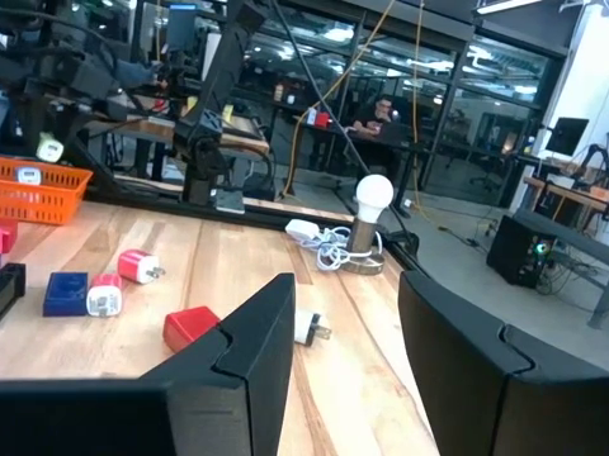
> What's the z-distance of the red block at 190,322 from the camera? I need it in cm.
38.7
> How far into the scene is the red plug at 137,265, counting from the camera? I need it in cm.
47.0
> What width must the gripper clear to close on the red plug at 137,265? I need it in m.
0.036
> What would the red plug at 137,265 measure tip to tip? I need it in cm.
5.2
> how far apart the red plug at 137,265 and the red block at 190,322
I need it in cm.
12.8
